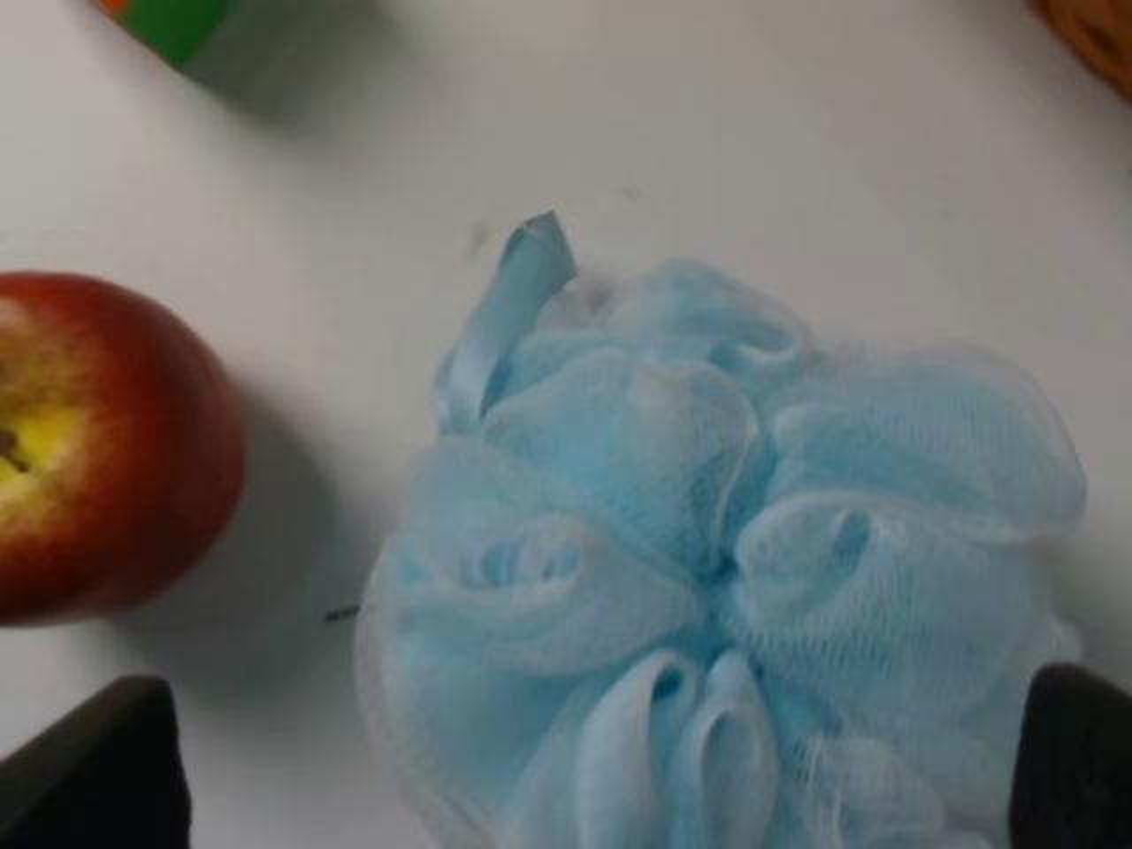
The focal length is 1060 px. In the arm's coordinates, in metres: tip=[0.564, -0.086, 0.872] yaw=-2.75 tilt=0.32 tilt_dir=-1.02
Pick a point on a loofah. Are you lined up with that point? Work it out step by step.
Loofah: pixel (708, 586)
Going straight down, the gripper lands at: (606, 602)
Error right in the picture ~ 0.017 m
Error up in the picture ~ 0.000 m
Picture right, in the arm's axes = (cos(yaw), sin(yaw)) = (cos(-2.75), sin(-2.75)) = (-0.924, -0.382)
Picture up, in the arm's axes = (-sin(yaw), cos(yaw)) = (0.382, -0.924)
Move = error right * picture right + error up * picture up = 0.017 * (-0.924, -0.382) + 0.000 * (0.382, -0.924) = (-0.016, -0.006) m
New position = tip + move = (0.564, -0.086) + (-0.016, -0.006) = (0.548, -0.092) m
Length of the move = sqrt((-0.016)**2 + (-0.006)**2) = 0.017 m
Lined up (within 0.02 m)? 0.017 < 0.02, so yes
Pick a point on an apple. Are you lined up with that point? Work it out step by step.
Apple: pixel (98, 443)
Going straight down, the gripper lands at: (606, 602)
Error right in the picture ~ -0.100 m
Error up in the picture ~ 0.021 m
Picture right, in the arm's axes = (cos(yaw), sin(yaw)) = (cos(-2.75), sin(-2.75)) = (-0.924, -0.382)
Picture up, in the arm's axes = (-sin(yaw), cos(yaw)) = (0.382, -0.924)
Move = error right * picture right + error up * picture up = -0.100 * (-0.924, -0.382) + 0.021 * (0.382, -0.924) = (0.100, 0.019) m
New position = tip + move = (0.564, -0.086) + (0.100, 0.019) = (0.664, -0.067) m
Length of the move = sqrt(0.100**2 + 0.019**2) = 0.102 m
Lined up (within 0.02 m)? 0.102 >= 0.02, so no
